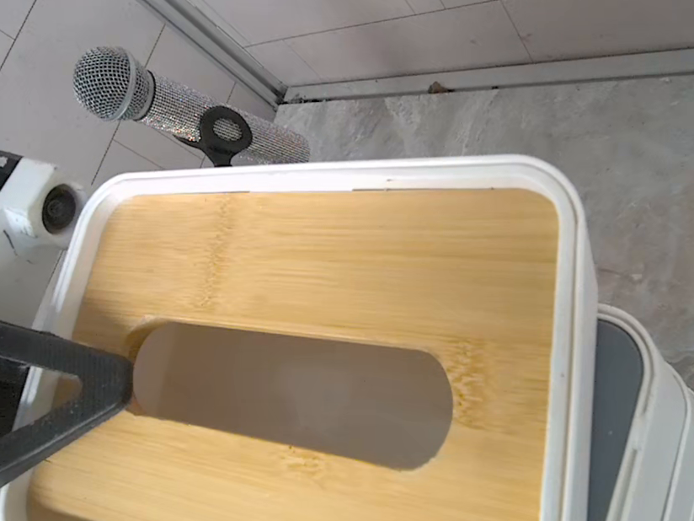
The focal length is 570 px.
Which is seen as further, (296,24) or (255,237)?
(296,24)

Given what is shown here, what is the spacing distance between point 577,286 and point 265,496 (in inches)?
4.52

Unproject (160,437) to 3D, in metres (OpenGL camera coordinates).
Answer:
(-0.067, -0.059, -0.213)

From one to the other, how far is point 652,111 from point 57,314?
46.6 cm

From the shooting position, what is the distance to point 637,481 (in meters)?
0.172

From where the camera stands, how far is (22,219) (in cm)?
27.0

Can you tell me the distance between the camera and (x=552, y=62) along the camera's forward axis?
21.44 inches

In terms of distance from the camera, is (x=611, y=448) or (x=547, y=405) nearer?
(x=547, y=405)

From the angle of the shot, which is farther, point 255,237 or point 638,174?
point 638,174

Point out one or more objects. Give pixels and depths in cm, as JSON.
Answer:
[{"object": "glittery microphone", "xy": [189, 117], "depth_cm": 46.7}]

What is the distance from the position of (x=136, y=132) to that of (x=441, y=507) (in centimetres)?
68.0

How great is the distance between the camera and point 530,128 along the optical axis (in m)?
0.541

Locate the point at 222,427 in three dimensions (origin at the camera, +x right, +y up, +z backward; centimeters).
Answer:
(-4.2, -5.4, -20.3)

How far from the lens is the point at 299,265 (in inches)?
7.99

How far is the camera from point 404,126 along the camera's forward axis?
0.648m

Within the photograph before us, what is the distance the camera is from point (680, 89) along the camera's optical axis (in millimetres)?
458

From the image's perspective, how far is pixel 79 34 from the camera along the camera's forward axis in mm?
665

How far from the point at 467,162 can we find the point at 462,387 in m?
0.065
